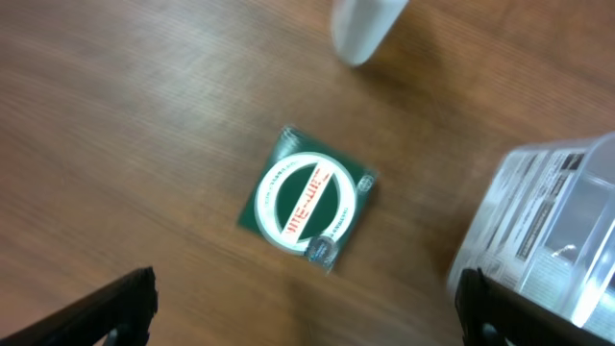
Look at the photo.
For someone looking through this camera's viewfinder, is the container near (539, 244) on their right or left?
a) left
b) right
b

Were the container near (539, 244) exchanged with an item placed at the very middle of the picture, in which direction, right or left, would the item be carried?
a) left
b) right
b

